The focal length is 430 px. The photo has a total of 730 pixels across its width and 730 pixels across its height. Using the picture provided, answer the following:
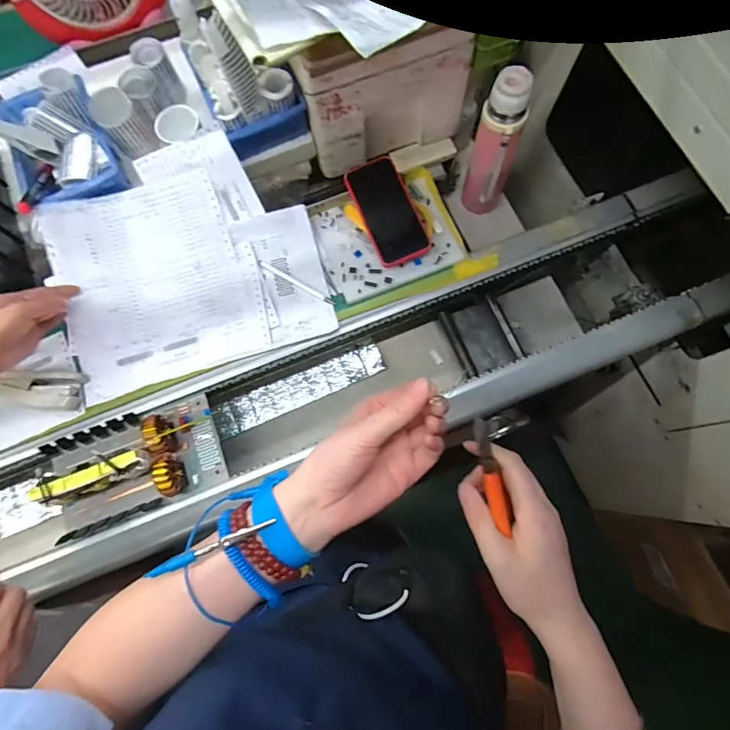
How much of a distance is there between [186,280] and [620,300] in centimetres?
65.8

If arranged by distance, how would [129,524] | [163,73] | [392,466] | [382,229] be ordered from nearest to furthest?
[392,466] → [129,524] → [163,73] → [382,229]

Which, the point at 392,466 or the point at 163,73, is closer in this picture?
the point at 392,466

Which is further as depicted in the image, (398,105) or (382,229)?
(382,229)

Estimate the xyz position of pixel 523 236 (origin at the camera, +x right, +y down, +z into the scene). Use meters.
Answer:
(0.241, -0.197, 0.663)

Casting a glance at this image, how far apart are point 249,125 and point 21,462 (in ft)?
1.87

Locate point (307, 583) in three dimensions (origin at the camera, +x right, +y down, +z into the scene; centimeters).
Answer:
(-5.9, 22.5, 44.6)

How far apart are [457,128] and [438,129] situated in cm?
4.3

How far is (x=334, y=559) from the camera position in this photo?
0.50 m

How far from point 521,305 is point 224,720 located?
0.69 meters

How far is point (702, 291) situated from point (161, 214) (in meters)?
0.79

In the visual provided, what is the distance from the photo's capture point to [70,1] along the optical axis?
2.274 ft

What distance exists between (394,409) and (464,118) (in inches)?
26.42

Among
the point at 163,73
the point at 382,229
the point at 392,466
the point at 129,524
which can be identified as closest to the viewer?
the point at 392,466

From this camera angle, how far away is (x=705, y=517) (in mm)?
755

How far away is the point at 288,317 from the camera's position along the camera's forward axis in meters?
0.63

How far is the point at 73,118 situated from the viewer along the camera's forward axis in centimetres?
63.6

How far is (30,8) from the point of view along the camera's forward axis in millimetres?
678

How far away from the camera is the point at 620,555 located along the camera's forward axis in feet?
3.81

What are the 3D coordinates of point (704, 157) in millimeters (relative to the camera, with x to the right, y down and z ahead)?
(407, -249, 521)

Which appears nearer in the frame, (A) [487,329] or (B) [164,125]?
(B) [164,125]

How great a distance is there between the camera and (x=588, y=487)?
112.8 centimetres

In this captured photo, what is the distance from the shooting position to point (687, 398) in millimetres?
698
